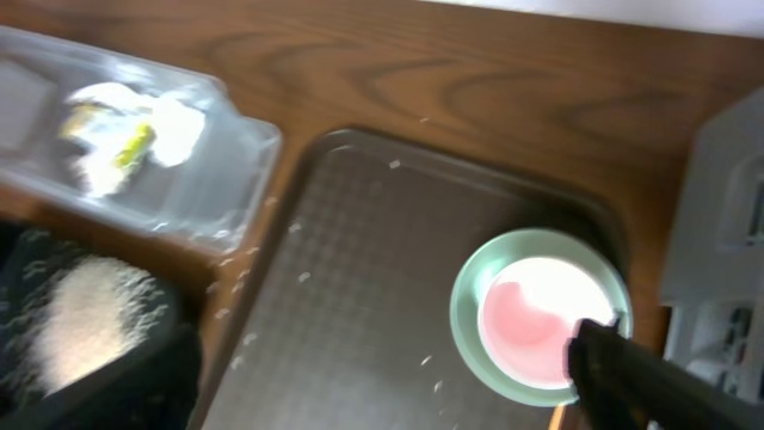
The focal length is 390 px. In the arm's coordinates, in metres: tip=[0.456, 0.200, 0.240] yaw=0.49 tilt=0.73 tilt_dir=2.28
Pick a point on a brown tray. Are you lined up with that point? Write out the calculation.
Brown tray: pixel (340, 360)
Where the gripper would land if lowered straight down: (436, 334)
Offset right in the picture ≈ -0.083 m
Offset up in the picture ≈ -0.022 m
Picture right, in the arm's axes = (cos(yaw), sin(yaw)) = (cos(0.49), sin(0.49)) = (0.882, 0.471)
Picture up, in the arm's axes = (-sin(yaw), cos(yaw)) = (-0.471, 0.882)
Move = offset right × picture right + offset up × picture up = -0.083 × (0.882, 0.471) + (-0.022) × (-0.471, 0.882) = (-0.063, -0.058) m
New position = tip + move = (0.456, 0.200) + (-0.063, -0.058) = (0.393, 0.142) m
Length of the move = √((-0.063)² + (-0.058)²) = 0.086 m
Lined up (within 0.02 m)? 0.086 ≥ 0.02, so no
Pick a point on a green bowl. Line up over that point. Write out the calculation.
Green bowl: pixel (531, 243)
Where the gripper would land if lowered straight down: (436, 334)
Offset right in the picture ≈ 0.075 m
Offset up in the picture ≈ 0.066 m
Picture right, in the arm's axes = (cos(yaw), sin(yaw)) = (cos(0.49), sin(0.49)) = (0.882, 0.471)
Picture up, in the arm's axes = (-sin(yaw), cos(yaw)) = (-0.471, 0.882)
Move = offset right × picture right + offset up × picture up = 0.075 × (0.882, 0.471) + 0.066 × (-0.471, 0.882) = (0.035, 0.094) m
New position = tip + move = (0.456, 0.200) + (0.035, 0.094) = (0.491, 0.294) m
Length of the move = √(0.035² + 0.094²) = 0.100 m
Lined up already (within 0.02 m)? 0.100 ≥ 0.02, so no
